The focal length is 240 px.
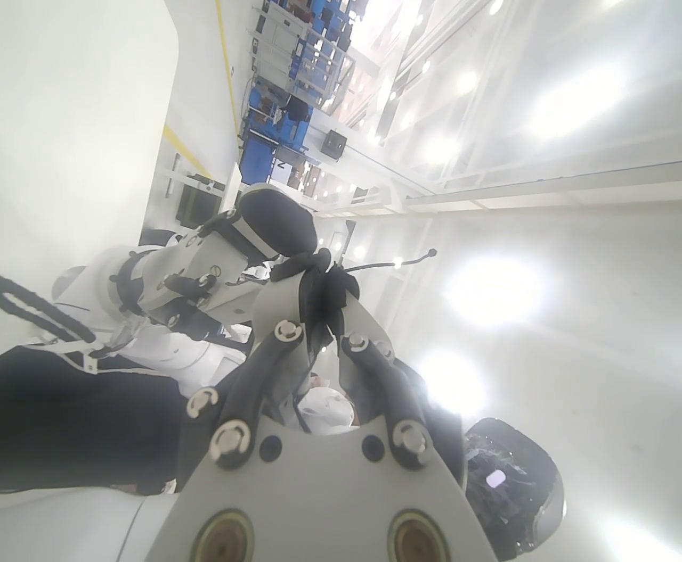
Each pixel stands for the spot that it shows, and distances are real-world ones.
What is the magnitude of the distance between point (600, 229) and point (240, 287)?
4.653 metres

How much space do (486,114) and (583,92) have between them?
4.521 ft

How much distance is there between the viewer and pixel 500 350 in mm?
3786

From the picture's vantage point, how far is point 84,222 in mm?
407

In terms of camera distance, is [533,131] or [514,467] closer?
[514,467]

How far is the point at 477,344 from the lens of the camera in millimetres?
4083

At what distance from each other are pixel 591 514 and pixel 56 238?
4978 mm

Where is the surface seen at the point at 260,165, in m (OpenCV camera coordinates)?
(-1.557, -2.623, 5.455)

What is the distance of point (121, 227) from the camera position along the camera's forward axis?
52.7cm

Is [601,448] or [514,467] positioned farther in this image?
[601,448]

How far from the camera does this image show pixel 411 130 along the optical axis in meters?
5.774

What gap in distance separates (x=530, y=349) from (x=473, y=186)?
9.759ft

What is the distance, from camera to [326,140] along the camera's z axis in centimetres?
564.2

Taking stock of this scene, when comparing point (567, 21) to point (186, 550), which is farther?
point (567, 21)

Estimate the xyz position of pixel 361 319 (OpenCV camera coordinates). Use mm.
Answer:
(15, 18, 108)

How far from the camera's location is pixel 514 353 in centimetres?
362.6

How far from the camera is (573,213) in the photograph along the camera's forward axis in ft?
10.847
